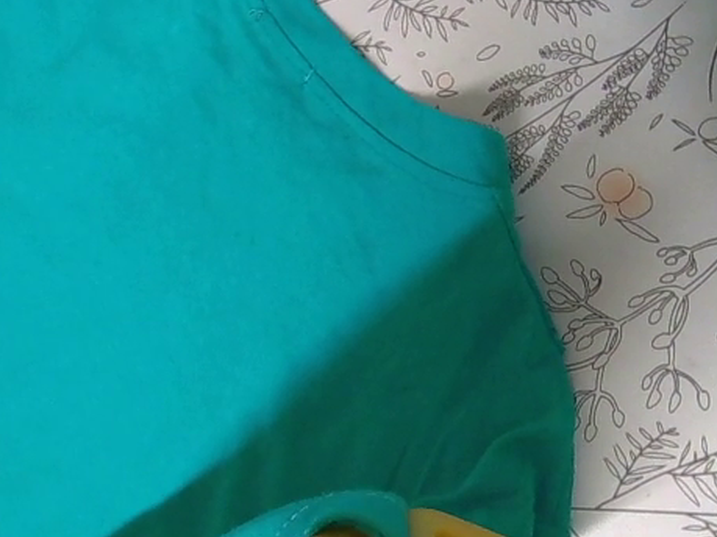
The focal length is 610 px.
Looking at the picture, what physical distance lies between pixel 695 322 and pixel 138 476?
0.226 meters

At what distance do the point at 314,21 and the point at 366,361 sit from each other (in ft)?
0.418

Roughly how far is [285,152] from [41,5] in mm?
162

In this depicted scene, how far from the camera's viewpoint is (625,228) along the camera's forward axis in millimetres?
176

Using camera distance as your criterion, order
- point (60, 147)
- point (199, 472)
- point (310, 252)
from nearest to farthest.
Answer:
1. point (310, 252)
2. point (199, 472)
3. point (60, 147)

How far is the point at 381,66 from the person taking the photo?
0.220 metres

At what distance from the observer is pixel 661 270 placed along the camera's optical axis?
17.0 centimetres

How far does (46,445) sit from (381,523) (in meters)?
0.264

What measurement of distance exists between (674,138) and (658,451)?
9.0 cm

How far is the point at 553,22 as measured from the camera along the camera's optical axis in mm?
191

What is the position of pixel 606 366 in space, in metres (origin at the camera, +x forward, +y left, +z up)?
(0.175, -0.074, -0.029)

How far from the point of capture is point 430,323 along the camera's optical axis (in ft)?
0.665

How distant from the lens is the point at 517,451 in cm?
18.1

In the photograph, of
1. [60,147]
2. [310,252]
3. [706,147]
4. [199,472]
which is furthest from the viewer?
[60,147]

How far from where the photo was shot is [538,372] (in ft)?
0.603

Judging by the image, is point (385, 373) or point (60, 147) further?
point (60, 147)

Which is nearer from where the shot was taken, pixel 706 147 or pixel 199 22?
pixel 706 147

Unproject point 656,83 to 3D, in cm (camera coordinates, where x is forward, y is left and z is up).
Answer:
(17.5, -8.7, 5.4)

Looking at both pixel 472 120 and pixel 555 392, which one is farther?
pixel 472 120

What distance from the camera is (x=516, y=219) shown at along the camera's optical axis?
19.2 centimetres

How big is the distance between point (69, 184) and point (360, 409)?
176 millimetres

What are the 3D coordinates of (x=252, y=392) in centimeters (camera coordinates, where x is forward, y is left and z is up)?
(23.7, 4.1, -4.8)

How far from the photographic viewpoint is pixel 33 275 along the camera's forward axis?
0.983 ft
